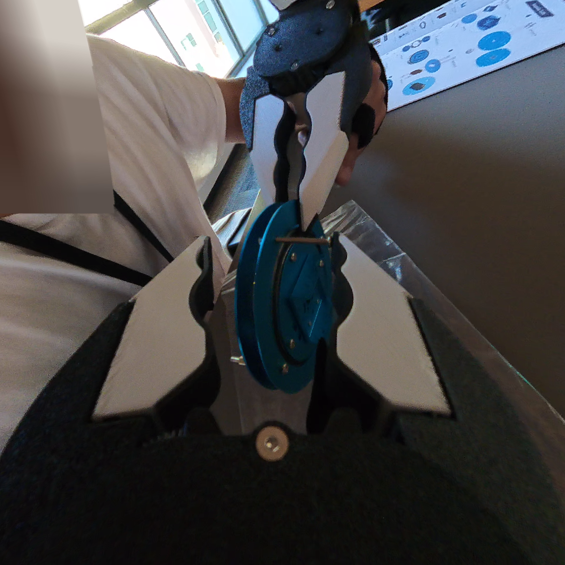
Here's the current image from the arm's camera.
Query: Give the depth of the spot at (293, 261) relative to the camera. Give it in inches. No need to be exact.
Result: 6 inches
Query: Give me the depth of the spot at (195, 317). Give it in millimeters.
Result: 86 millimeters
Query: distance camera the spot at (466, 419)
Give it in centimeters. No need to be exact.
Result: 6 centimeters
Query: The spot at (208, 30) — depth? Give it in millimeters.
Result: 2757 millimeters
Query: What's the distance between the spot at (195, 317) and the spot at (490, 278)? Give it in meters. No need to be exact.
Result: 0.20 meters
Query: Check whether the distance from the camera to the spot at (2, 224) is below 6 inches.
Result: no
